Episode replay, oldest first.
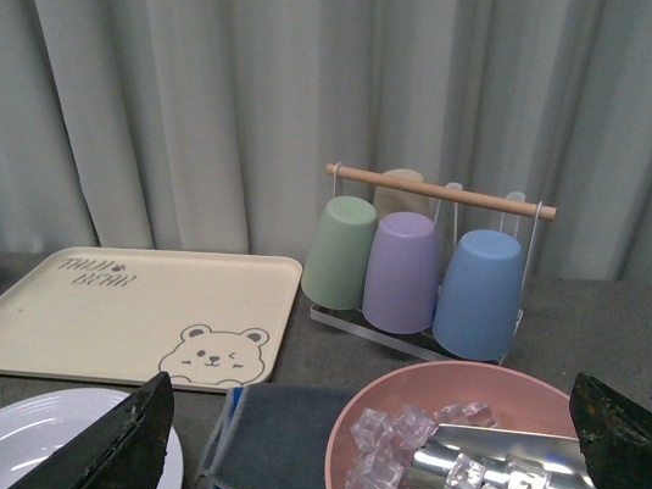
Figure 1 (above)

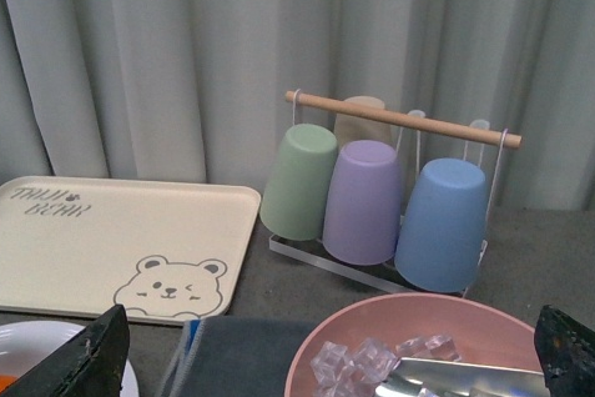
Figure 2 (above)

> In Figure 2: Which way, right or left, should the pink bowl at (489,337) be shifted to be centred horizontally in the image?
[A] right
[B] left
[B]
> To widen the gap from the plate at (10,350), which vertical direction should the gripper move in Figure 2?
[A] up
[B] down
[A]
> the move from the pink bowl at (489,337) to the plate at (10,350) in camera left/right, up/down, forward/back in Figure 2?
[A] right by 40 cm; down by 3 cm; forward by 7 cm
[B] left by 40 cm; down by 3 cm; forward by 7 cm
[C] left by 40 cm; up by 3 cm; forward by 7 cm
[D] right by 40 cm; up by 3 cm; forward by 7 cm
[B]
